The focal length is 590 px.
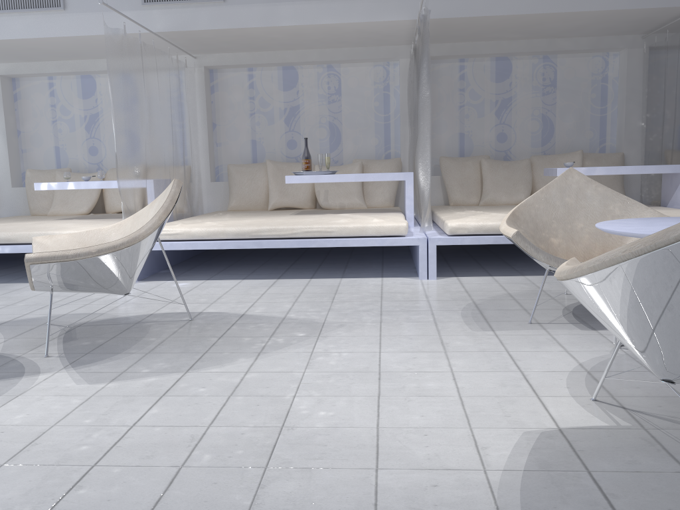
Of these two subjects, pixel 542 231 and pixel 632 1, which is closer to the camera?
pixel 542 231

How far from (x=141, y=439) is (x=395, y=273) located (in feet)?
9.45

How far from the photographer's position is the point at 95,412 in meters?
1.96

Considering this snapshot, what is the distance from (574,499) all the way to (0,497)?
4.54 ft

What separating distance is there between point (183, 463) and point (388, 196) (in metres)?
4.58

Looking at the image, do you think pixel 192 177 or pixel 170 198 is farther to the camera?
pixel 192 177

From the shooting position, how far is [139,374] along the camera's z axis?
2.32 m

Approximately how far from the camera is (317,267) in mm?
4800

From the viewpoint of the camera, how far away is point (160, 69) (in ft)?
16.7

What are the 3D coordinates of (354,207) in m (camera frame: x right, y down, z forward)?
(0.15, -0.47, 5.85)

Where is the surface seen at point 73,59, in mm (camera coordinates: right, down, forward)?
(-2759, -2023, 6093)

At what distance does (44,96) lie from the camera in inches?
253

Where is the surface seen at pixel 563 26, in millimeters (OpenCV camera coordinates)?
(1994, -2041, 5255)

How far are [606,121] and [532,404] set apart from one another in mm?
4957

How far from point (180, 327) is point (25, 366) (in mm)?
752

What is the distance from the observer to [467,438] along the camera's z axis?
1.69m

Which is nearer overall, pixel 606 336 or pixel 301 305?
pixel 606 336

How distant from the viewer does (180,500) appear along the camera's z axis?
4.63ft

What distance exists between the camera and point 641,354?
1514 mm

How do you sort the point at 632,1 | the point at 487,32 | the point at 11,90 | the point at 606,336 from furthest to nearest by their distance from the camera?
the point at 11,90
the point at 487,32
the point at 632,1
the point at 606,336

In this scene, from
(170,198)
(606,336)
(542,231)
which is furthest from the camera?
(542,231)

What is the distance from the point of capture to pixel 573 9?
477cm

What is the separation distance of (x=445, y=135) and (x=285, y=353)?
4197mm
